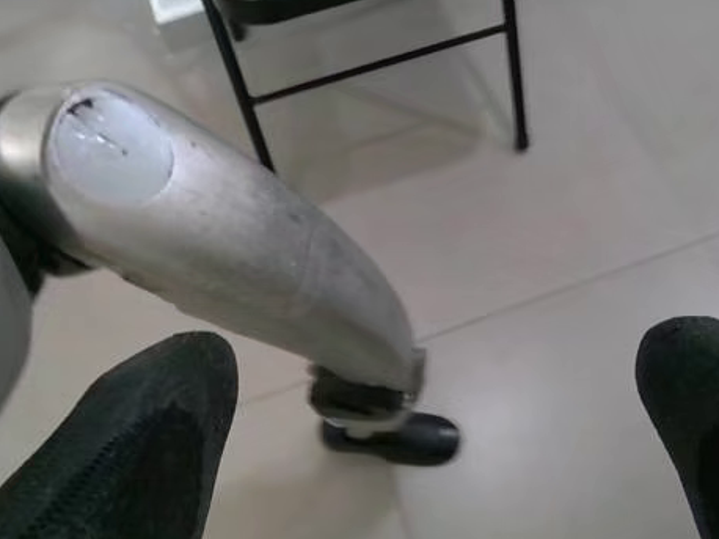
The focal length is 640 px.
How big is the depth gap between the point at <259, 330> and the point at <143, 494>? I'd say 10.5 inches.
What's the depth to the point at <173, 516>? About 3.0 inches.
The point at <256, 234> from the point at <259, 330>, distance? Somewhere around 2.5 inches.
